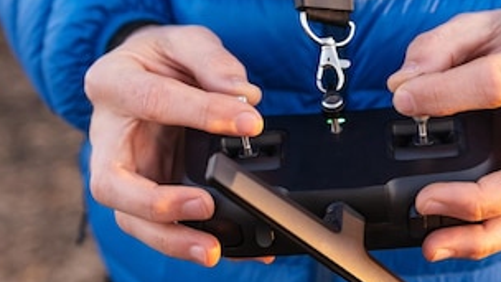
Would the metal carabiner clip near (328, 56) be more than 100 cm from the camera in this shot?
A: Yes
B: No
B
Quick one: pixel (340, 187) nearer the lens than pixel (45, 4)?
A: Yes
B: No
A
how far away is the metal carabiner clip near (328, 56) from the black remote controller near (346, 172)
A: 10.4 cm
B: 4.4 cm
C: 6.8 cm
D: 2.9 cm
C
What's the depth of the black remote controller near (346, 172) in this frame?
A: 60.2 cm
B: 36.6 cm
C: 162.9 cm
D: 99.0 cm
A
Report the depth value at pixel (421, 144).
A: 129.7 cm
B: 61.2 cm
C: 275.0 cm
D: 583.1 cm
B
